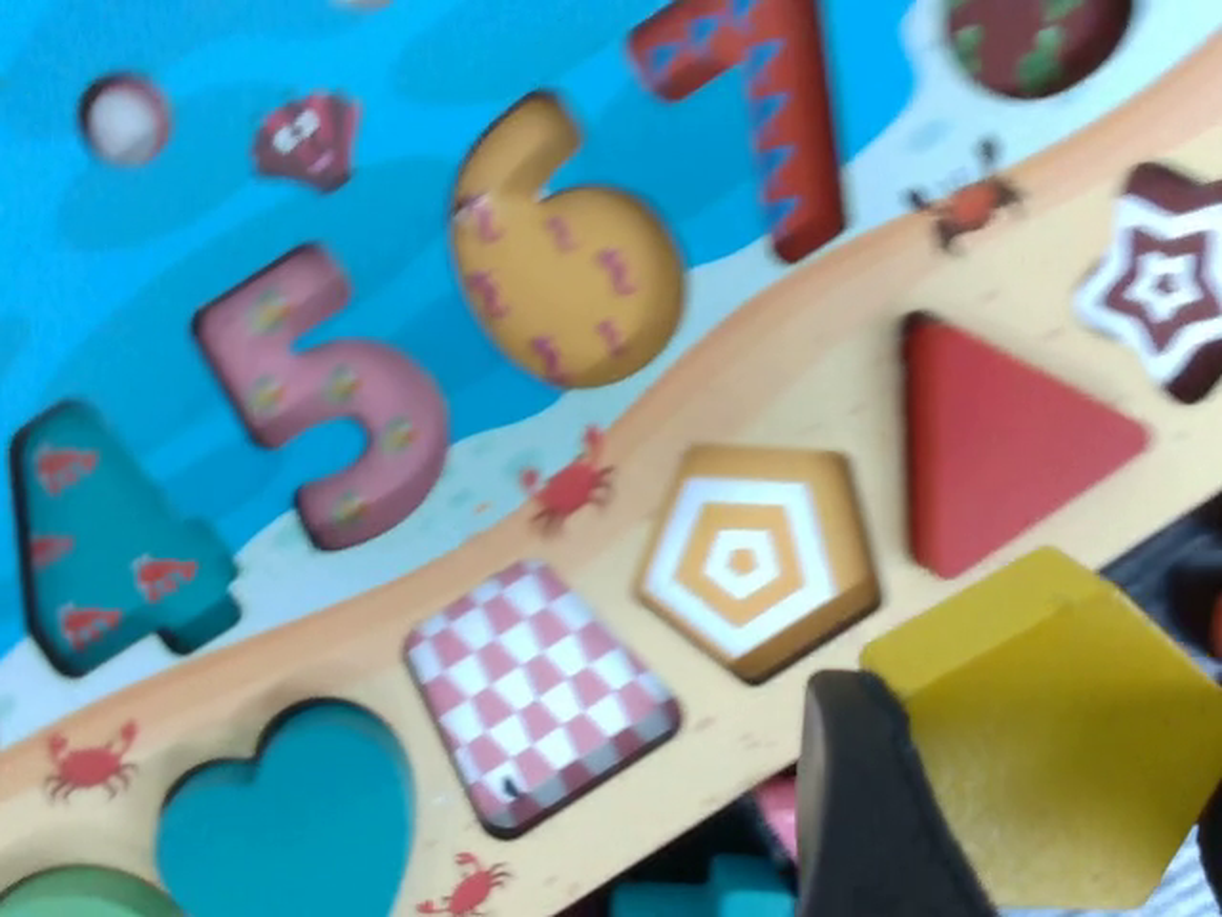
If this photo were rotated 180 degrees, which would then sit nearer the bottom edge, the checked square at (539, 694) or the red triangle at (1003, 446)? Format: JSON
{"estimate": "the red triangle"}
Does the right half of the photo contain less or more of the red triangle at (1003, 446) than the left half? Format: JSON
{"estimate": "more"}
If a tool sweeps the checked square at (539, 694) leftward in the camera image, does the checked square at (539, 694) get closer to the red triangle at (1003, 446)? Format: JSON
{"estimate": "no"}
